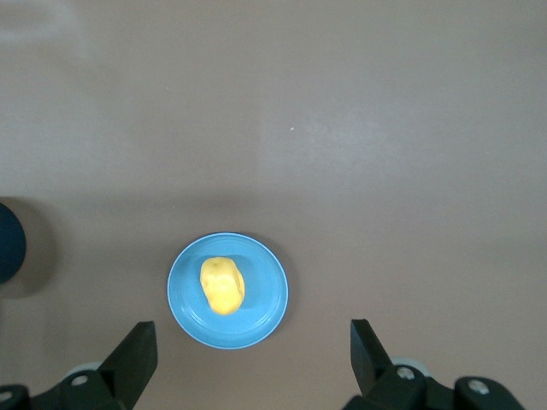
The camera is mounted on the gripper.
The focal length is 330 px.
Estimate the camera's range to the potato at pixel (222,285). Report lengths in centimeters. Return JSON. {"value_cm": 50.2}
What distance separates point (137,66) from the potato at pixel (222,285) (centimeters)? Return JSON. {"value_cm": 37.2}
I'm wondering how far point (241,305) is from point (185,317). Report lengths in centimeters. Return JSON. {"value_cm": 9.7}
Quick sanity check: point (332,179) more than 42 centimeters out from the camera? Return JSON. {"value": true}
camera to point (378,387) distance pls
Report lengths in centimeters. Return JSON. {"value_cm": 9.9}
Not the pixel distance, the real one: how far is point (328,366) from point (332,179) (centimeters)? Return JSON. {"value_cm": 32.2}
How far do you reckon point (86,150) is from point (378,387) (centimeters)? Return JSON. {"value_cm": 57.6}
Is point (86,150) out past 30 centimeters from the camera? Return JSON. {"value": true}
